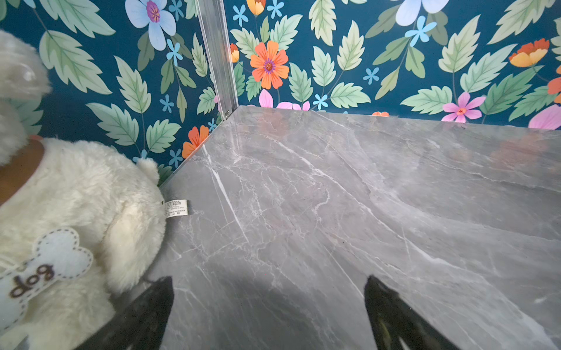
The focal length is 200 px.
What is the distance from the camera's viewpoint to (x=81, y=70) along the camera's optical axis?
0.725ft

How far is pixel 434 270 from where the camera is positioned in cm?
17.4

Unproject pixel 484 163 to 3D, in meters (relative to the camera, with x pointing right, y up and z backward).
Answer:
(0.297, 0.017, -0.272)

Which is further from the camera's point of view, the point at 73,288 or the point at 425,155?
the point at 425,155

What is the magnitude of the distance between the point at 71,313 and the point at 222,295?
0.330ft

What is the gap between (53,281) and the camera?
125mm

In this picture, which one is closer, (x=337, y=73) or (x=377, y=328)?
(x=377, y=328)

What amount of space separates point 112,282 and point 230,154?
0.687 ft

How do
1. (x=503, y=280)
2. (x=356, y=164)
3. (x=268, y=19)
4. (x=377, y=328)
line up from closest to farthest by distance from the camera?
1. (x=377, y=328)
2. (x=503, y=280)
3. (x=356, y=164)
4. (x=268, y=19)

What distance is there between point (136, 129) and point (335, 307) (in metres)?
0.331

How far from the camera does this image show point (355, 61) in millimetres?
374

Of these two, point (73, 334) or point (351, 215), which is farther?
point (351, 215)

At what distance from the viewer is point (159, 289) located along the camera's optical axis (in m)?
0.084

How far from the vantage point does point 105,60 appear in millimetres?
242

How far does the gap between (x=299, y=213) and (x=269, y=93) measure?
0.327m

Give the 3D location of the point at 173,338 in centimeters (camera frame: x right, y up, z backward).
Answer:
(-7.5, -11.7, -15.0)

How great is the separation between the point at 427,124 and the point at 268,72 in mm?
328

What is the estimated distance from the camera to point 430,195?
0.237m

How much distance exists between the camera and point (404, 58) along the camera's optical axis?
35.0 cm

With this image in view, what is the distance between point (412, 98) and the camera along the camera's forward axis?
1.248 ft

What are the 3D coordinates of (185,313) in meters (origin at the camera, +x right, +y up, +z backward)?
(-0.070, -0.106, -0.161)

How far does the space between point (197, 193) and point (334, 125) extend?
0.885 feet

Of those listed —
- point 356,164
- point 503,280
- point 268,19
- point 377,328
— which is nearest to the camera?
point 377,328
